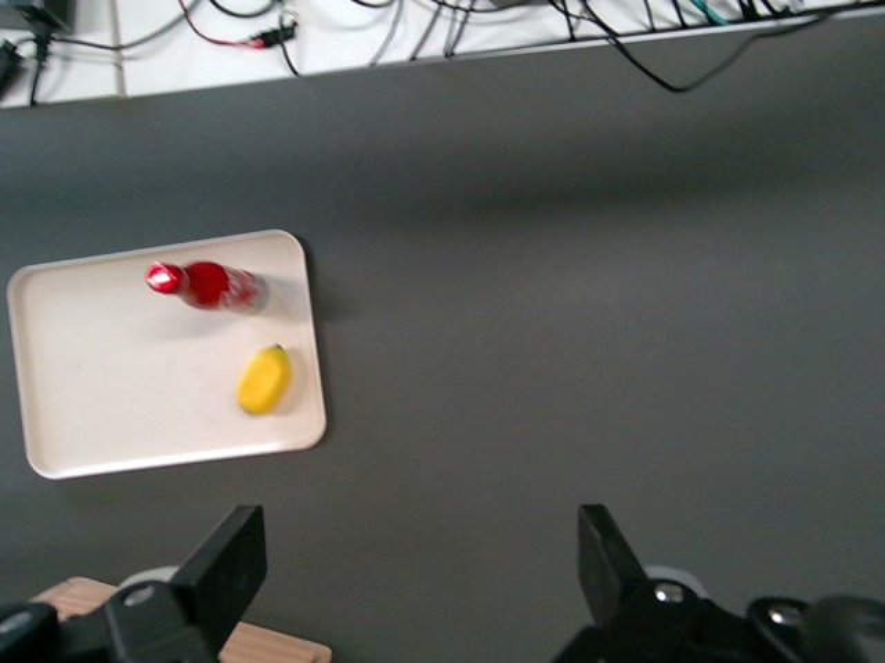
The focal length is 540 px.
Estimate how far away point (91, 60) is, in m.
0.667
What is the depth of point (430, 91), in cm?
65.2
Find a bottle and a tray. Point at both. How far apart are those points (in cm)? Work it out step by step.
Bottle: pixel (203, 283), depth ≈ 51.7 cm
Tray: pixel (127, 372), depth ≈ 65.9 cm
Difference in the image plane ≈ 18.8 cm
Depth difference = 65.9 − 51.7 = 14.2 cm
Straight-line distance = √(difference in the image plane² + depth difference²) = √(18.8² + 14.2²) = 23.6 cm
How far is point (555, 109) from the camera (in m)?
0.647
